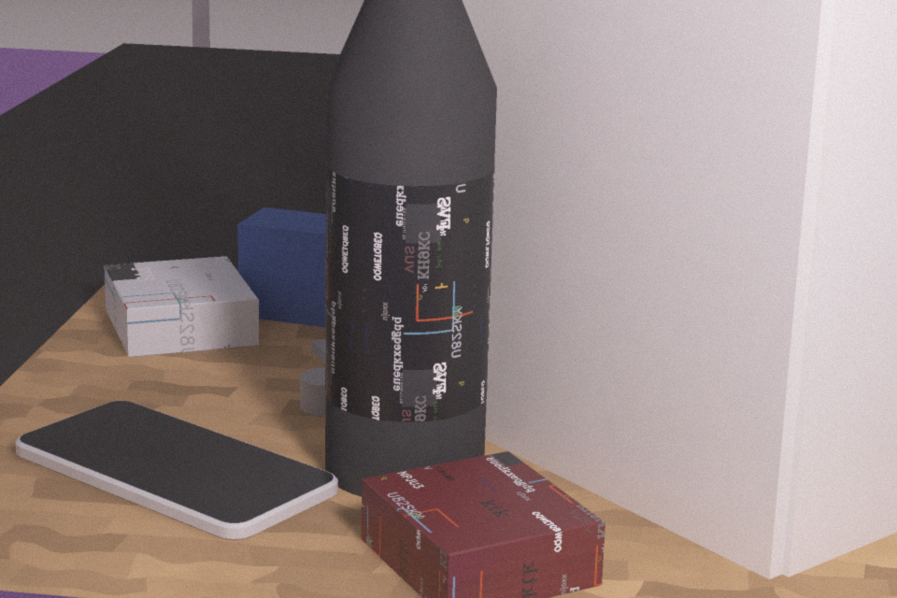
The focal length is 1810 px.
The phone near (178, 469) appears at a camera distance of 0.837 metres.
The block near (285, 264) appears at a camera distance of 1.049 metres.
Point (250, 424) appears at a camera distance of 0.912 metres.
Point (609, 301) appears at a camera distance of 0.811 metres.
